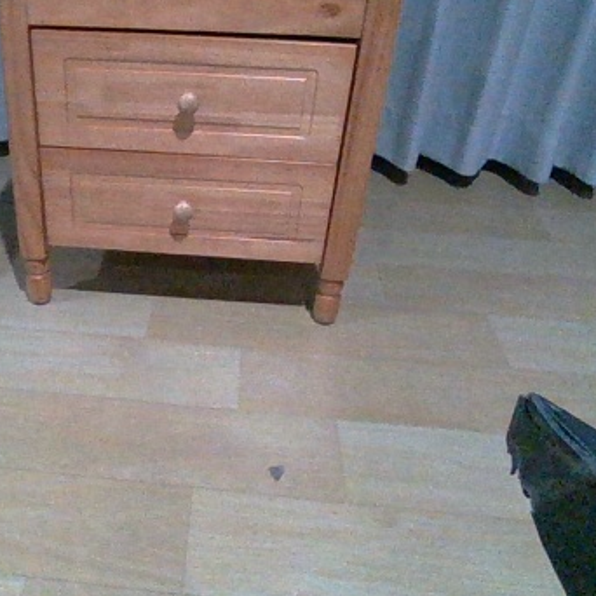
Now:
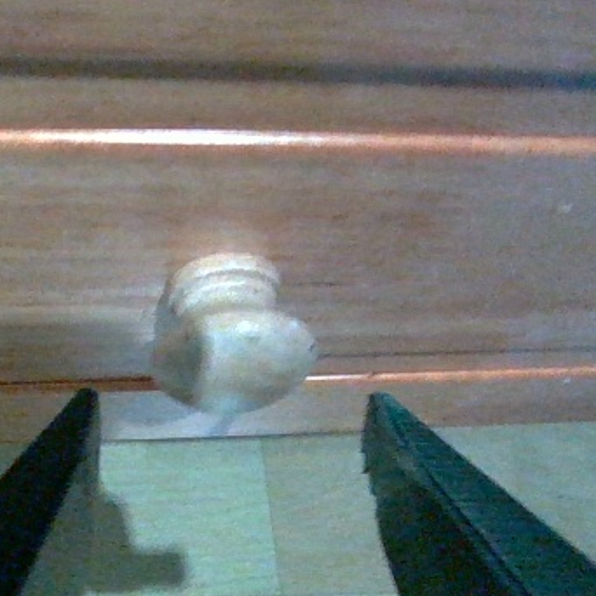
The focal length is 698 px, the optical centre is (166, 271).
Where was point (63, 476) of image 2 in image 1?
on the gripper
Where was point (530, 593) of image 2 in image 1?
on the gripper
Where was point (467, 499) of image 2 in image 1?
on the gripper
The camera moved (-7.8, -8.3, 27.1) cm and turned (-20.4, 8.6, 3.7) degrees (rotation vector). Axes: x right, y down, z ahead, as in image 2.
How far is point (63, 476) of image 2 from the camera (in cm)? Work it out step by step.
Same point in image 1: it moves with the camera, so can't triangulate
Depth by eye ≈ 8.0 cm
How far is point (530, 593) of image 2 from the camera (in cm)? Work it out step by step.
Same point in image 1: it moves with the camera, so can't triangulate
Depth by eye ≈ 6.4 cm
